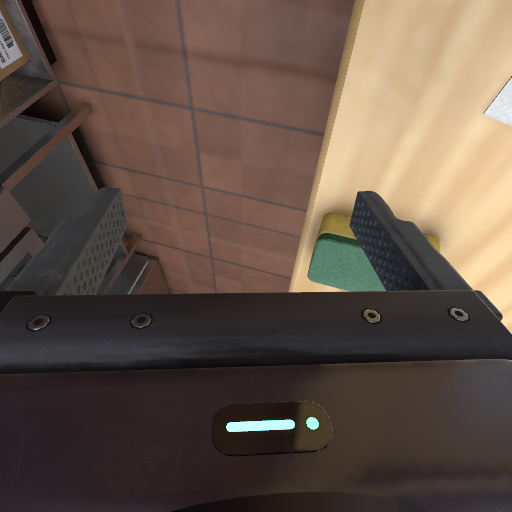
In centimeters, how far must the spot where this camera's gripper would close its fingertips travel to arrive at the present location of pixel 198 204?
161.1

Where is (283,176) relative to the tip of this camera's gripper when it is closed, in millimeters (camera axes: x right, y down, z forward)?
(125, -317, 1260)

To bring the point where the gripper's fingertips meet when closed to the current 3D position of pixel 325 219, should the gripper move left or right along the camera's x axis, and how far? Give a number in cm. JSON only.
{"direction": "right", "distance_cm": 6.4}

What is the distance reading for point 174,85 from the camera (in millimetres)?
1230

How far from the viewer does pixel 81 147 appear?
1639 millimetres

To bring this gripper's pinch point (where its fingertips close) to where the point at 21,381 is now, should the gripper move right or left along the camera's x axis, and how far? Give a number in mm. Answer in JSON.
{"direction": "left", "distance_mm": 34}

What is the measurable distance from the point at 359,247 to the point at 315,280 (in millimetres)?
64

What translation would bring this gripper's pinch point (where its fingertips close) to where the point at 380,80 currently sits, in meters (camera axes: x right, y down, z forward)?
(0.077, -0.076, 0.026)

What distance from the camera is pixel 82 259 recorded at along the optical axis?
0.366 ft

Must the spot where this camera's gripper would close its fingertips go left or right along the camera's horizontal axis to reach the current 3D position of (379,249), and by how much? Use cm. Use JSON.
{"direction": "right", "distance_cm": 5.7}

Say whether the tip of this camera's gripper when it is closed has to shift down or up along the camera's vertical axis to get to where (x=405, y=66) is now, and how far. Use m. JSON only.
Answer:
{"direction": "up", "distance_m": 0.079}

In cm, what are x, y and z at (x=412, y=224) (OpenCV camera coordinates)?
(6.4, -1.3, 13.5)

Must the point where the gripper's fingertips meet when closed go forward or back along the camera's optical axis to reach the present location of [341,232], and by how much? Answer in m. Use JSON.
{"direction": "forward", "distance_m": 0.100}

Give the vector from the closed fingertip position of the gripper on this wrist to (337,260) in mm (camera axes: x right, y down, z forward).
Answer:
(74, 27, 112)

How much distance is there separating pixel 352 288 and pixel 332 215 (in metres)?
0.072

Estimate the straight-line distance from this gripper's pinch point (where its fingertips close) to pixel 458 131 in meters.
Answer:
0.142

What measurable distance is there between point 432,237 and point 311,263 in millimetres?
97

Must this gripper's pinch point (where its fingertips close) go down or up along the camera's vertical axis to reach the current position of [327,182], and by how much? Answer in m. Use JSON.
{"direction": "up", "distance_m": 0.033}

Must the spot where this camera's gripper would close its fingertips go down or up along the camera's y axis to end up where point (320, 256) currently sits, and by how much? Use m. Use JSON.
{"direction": "down", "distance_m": 0.024}

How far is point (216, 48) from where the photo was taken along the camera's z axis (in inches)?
42.64
